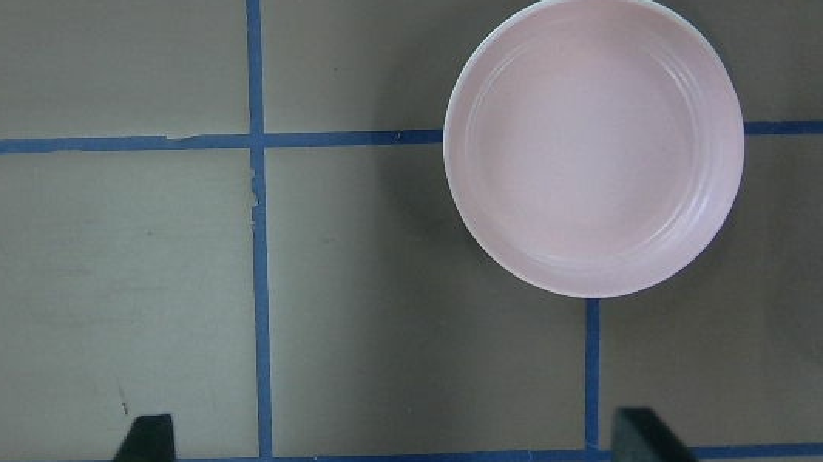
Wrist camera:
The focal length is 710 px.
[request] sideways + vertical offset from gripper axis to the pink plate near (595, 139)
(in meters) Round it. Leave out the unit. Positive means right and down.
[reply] (0.17, -0.04)
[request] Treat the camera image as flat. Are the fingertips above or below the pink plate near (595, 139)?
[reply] below
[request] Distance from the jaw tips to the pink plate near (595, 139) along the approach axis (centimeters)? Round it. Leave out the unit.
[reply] 35
